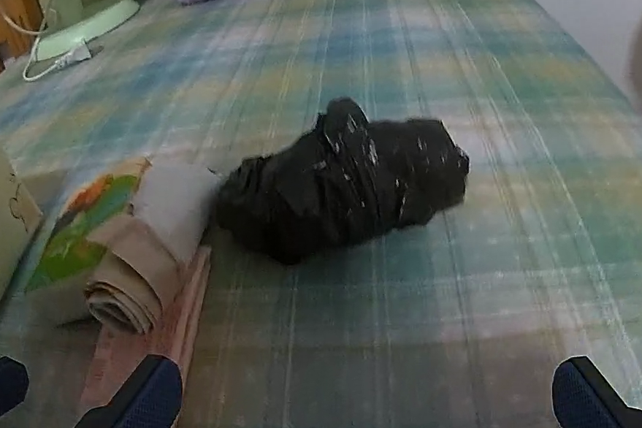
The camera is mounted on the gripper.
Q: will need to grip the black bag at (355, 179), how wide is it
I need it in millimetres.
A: 52 mm.
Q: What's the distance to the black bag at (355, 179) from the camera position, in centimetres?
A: 16.8 cm.
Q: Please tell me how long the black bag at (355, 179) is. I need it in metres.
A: 0.103 m.
